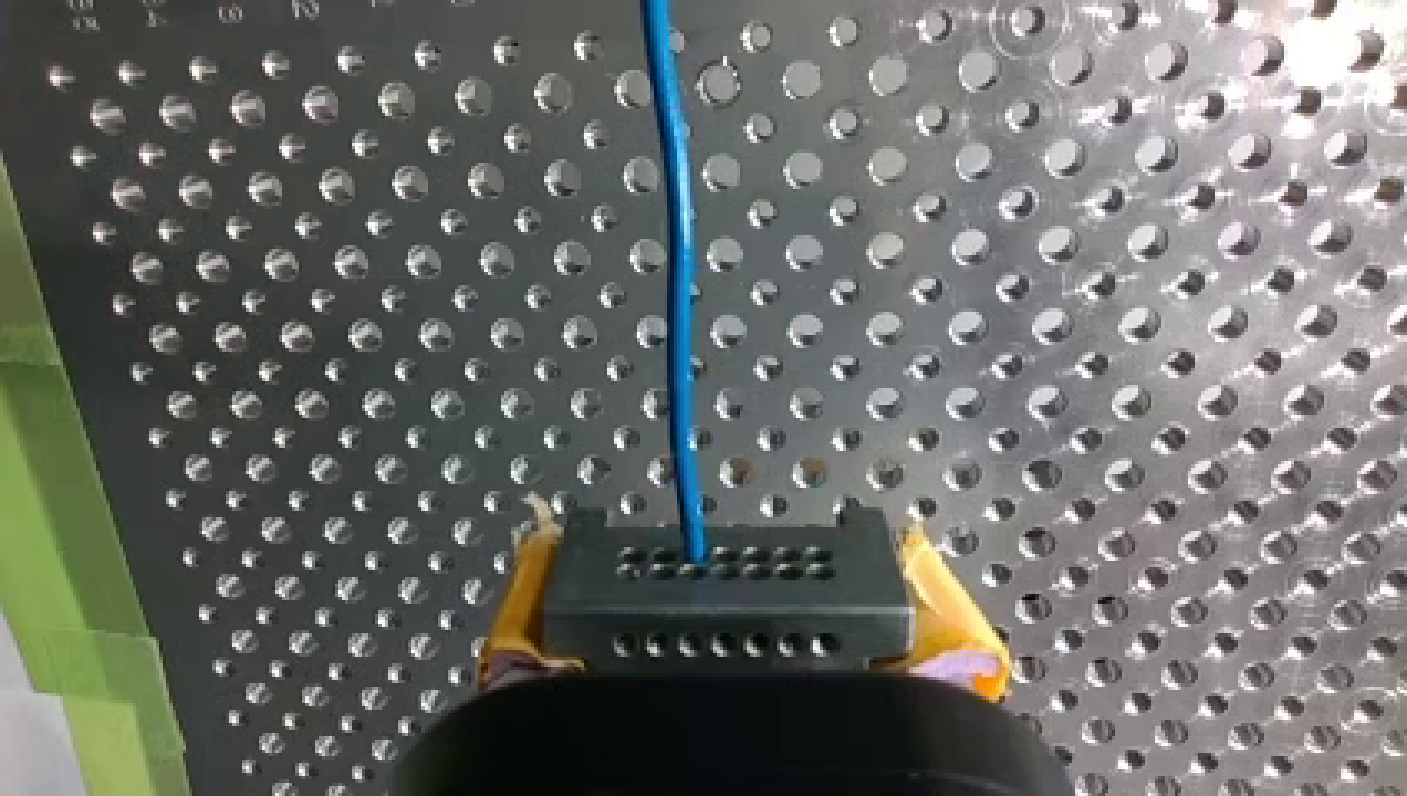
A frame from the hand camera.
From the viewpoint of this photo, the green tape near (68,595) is 12.7in away.
